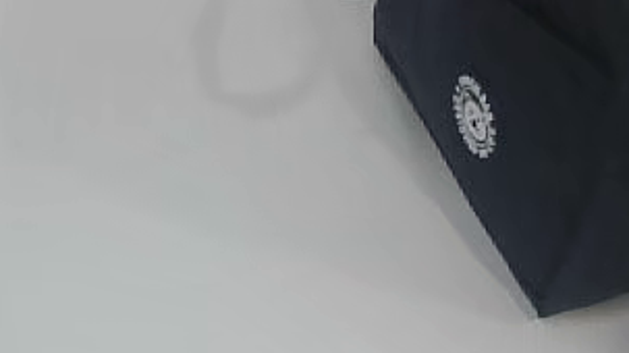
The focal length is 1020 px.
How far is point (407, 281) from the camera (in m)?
0.455
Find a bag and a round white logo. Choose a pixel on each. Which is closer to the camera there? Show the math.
Bag: pixel (611, 38), depth: about 33.6 cm
Round white logo: pixel (472, 106), depth: about 43.0 cm
Compare the depths: 33.6 < 43.0
Closer to the camera: bag
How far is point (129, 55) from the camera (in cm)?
56.3
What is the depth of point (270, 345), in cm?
43.7
